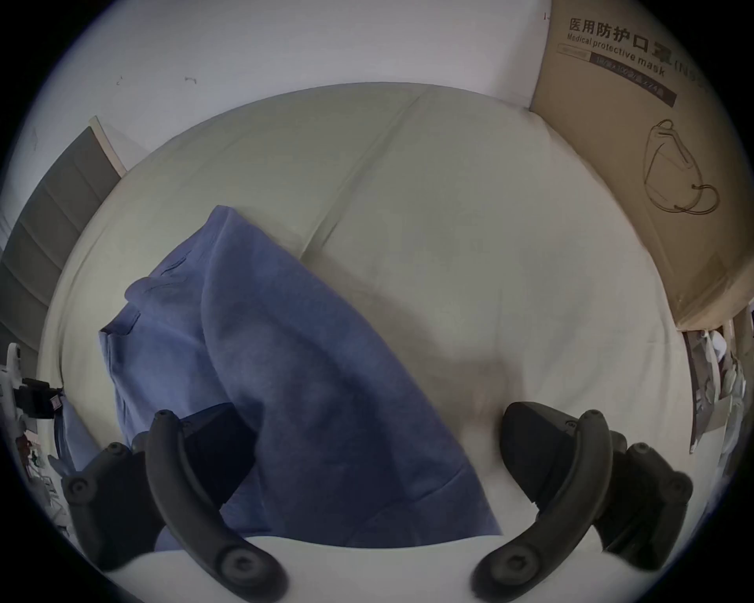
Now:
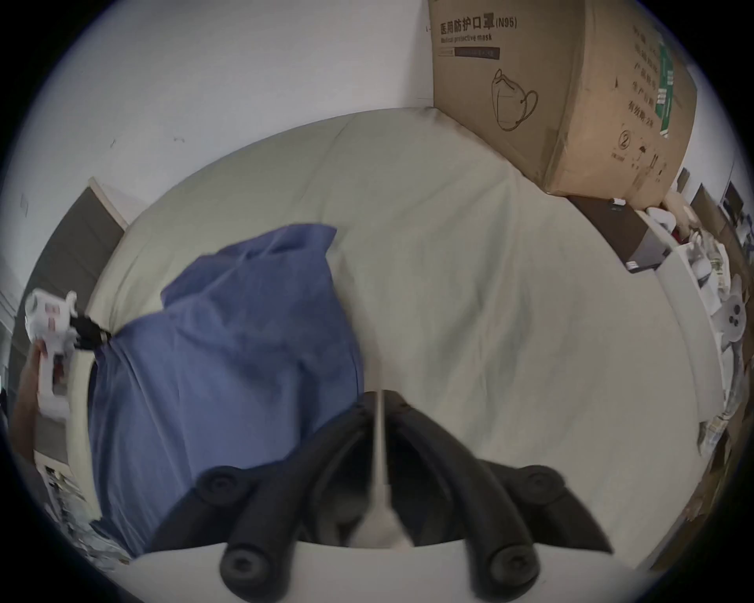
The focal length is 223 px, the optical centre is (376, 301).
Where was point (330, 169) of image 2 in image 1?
[408, 165]
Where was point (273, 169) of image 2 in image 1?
[293, 132]
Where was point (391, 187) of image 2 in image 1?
[555, 282]
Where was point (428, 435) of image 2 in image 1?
on the gripper
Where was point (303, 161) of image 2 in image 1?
[351, 130]
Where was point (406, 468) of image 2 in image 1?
on the gripper
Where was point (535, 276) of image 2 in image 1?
out of view
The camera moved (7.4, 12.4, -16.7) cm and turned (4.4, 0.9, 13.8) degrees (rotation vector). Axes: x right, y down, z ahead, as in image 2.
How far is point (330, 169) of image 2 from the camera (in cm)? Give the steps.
Same point in image 1: (408, 165)
Lens distortion: too large to triangulate
Depth: about 31.9 cm
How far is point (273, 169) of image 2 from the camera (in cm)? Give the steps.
Same point in image 1: (293, 132)
Lens distortion: too large to triangulate
Depth: about 36.7 cm
